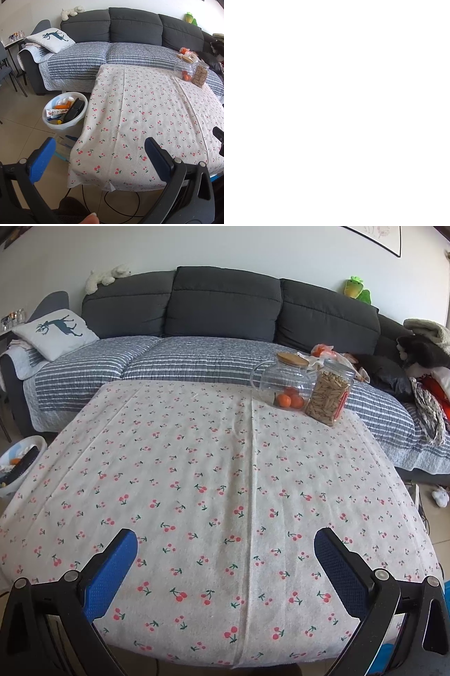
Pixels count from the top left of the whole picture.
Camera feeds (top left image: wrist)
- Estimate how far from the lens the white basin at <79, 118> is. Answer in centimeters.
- around 32.7cm
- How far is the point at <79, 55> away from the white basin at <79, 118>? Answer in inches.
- around 19.9in
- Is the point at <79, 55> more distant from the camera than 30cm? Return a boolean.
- true
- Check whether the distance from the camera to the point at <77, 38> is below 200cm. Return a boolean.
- true
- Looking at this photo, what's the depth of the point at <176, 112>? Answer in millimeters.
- around 335mm
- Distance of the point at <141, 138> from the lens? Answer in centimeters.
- around 26.5cm
